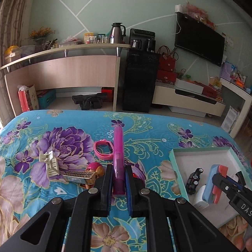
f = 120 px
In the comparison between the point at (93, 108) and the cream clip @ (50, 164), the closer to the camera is the cream clip @ (50, 164).
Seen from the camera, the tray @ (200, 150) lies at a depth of thirty-one centimetres.
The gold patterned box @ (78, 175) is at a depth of twenty centimetres.
